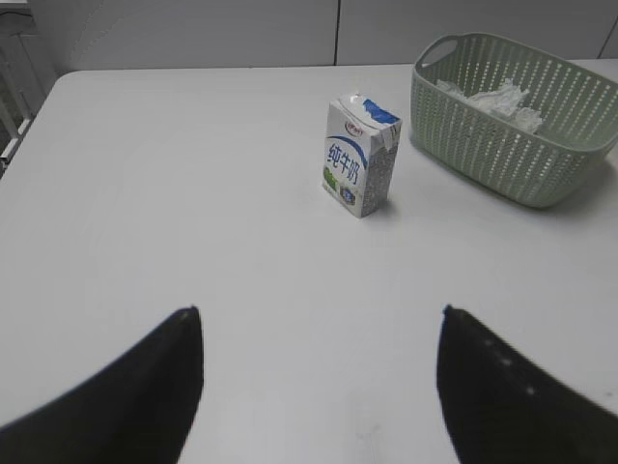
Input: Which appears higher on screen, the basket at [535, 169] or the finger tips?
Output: the basket at [535, 169]
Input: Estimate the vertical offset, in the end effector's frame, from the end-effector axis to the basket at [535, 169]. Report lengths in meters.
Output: 0.044 m down
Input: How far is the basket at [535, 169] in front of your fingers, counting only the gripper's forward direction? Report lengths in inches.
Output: 13.6 in
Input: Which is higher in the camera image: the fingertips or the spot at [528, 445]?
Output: the fingertips
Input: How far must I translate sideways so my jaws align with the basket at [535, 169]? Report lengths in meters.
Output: 0.210 m to the right
